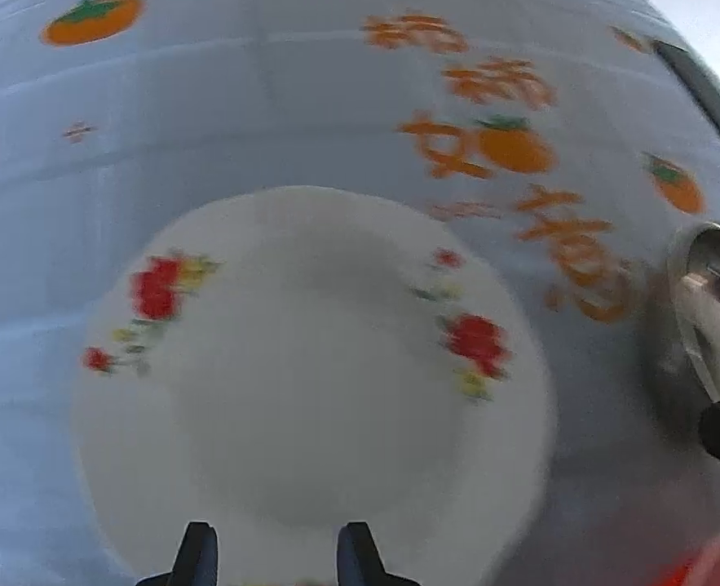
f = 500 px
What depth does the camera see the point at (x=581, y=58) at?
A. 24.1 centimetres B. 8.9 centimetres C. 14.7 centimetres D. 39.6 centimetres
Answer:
D
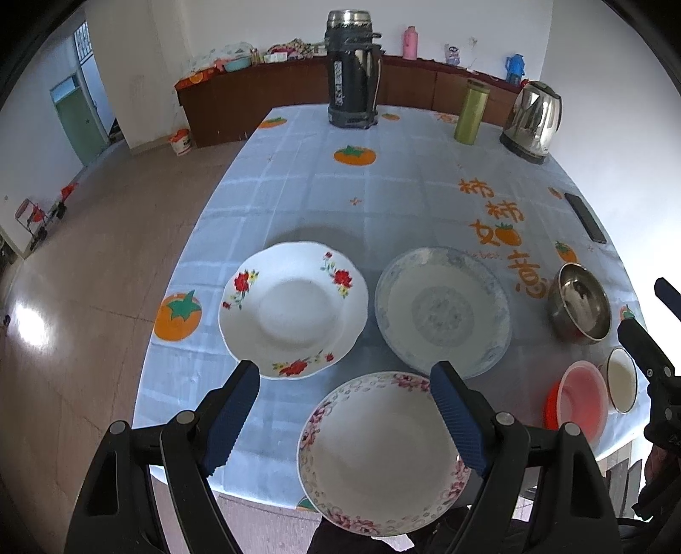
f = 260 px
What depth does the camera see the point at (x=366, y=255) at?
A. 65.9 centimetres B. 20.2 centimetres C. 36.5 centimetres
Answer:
C
